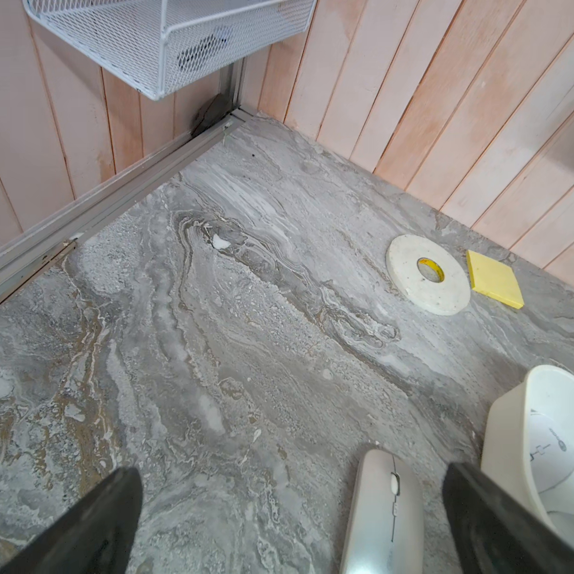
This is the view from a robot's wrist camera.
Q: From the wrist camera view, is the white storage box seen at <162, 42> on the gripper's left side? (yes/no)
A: Yes.
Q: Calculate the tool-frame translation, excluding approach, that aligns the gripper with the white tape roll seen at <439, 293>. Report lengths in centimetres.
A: To line the gripper up with the white tape roll seen at <439, 293> in its own frame, it should move 18.7 cm right and 9.7 cm down.
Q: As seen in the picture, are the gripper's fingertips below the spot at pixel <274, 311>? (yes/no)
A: Yes.
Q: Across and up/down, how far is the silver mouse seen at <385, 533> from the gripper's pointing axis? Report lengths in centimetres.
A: In the gripper's frame, pointing the fingers straight at the silver mouse seen at <385, 533> calls for a shift of 6.4 cm right and 14.9 cm down.
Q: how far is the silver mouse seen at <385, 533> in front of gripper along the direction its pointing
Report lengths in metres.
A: 0.065 m along the approach axis.
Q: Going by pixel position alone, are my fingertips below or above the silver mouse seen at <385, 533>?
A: In the picture, the fingertips are above the silver mouse seen at <385, 533>.
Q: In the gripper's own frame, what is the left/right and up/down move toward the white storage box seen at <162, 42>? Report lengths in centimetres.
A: The gripper should go 8.7 cm left and 13.1 cm up.
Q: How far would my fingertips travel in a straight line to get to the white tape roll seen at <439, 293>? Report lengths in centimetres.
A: approx 36.8 cm
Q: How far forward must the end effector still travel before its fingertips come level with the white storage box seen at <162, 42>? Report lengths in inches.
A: Around 7.9 in to go.
